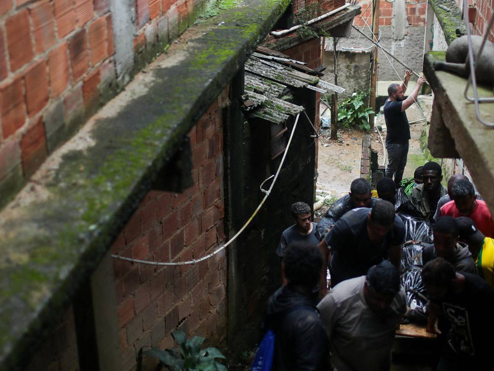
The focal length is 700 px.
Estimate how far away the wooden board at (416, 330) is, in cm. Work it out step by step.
Opposite edges: (396, 333), (436, 336)
Actual size ≈ 31.8 cm
Size in the image = √((436 − 396)² + (336 − 333)²) = 40 px
Depth = focal length × actual size ÷ size in the image = 700 × 31.8 ÷ 40 = 556.5 cm
